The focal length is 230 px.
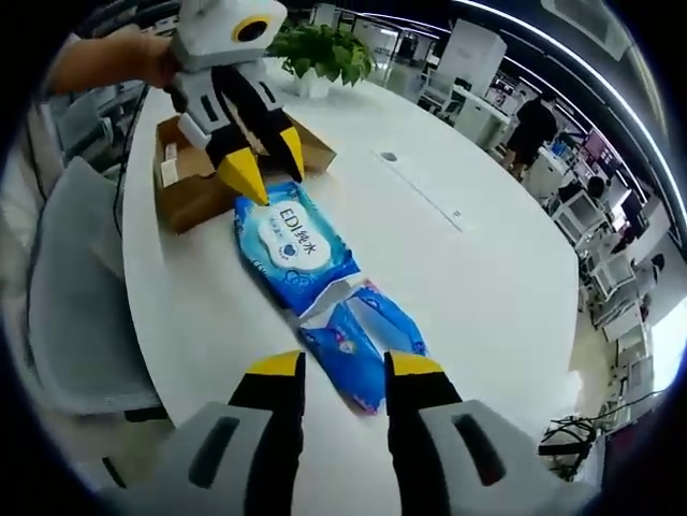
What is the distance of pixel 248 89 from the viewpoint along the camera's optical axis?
0.468 ft

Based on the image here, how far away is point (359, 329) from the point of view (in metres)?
0.212

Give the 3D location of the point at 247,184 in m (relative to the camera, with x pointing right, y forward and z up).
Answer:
(-0.069, 0.146, 0.050)

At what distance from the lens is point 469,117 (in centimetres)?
222.6

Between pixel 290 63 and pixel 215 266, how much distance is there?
27.78 inches

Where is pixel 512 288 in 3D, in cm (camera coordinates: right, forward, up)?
(34.2, 36.4, -7.1)

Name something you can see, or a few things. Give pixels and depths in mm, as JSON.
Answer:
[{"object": "blue wipes pack", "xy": [292, 245], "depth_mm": 277}]

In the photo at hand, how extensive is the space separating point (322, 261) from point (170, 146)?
45.4 centimetres

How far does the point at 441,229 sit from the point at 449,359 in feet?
0.795

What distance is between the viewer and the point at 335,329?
0.721 ft

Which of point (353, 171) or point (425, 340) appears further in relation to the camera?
point (353, 171)

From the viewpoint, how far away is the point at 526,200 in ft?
2.050

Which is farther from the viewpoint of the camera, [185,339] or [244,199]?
[244,199]

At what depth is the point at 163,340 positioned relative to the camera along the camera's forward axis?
0.201m

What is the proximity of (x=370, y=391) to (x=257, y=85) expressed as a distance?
301 mm

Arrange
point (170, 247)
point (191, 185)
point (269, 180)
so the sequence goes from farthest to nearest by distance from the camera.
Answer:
point (269, 180) > point (170, 247) > point (191, 185)

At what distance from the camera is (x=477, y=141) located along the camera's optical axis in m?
2.340

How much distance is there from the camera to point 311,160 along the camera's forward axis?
36.7 cm
